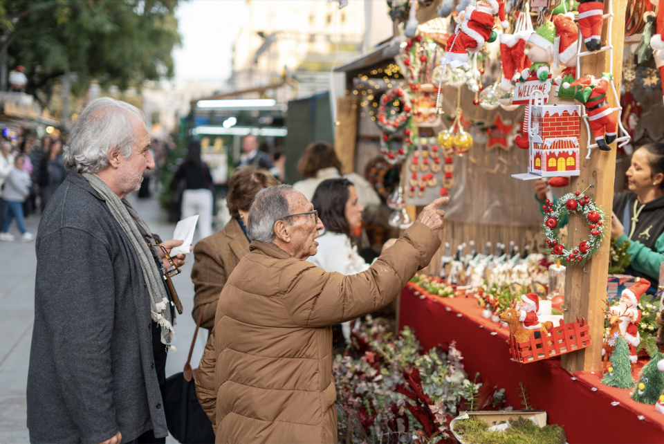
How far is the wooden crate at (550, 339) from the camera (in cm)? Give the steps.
Endpoints: (509, 351), (589, 329)
Physical span ≈ 31.8 cm
Span in the image = √((589 − 509)² + (351 − 329)²) = 83 px
Focal length ≈ 550 px
Distance = focal length × physical span / span in the image = 550 × 31.8 / 83 = 210.7 cm
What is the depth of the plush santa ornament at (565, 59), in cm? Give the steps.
Endpoints: (566, 12), (569, 98)
Physical span ≈ 31.4 cm
Span in the image = √((569 − 566)² + (98 − 12)²) = 86 px
Distance = focal length × physical span / span in the image = 550 × 31.4 / 86 = 200.8 cm
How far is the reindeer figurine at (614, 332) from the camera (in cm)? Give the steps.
Endpoints: (606, 302), (606, 371)
Physical span ≈ 27.3 cm
Span in the image = 371 − 302 = 69 px
Distance = focal length × physical span / span in the image = 550 × 27.3 / 69 = 217.6 cm
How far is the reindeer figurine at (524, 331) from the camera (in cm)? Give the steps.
Endpoints: (500, 313), (546, 336)
Physical span ≈ 20.3 cm
Span in the image = √((546 − 500)² + (336 − 313)²) = 51 px
Distance = focal length × physical span / span in the image = 550 × 20.3 / 51 = 218.9 cm
